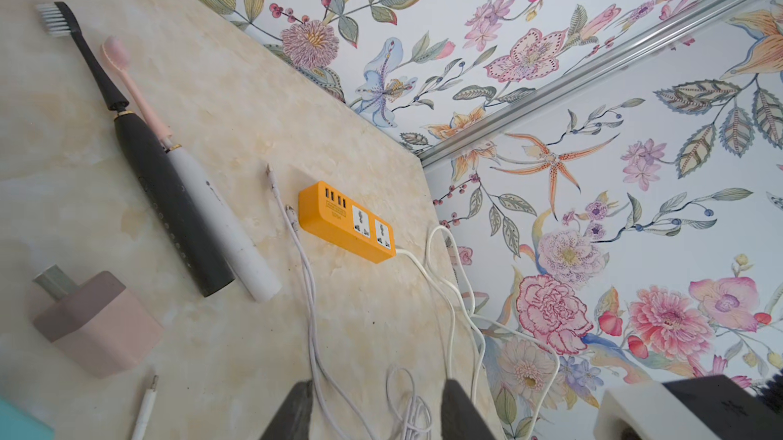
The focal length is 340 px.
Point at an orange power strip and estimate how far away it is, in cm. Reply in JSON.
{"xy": [334, 218], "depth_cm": 38.8}
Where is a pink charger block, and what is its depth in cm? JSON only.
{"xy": [97, 321], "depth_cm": 16.6}
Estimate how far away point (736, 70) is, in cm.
63.0
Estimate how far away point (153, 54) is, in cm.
30.0
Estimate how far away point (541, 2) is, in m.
0.553
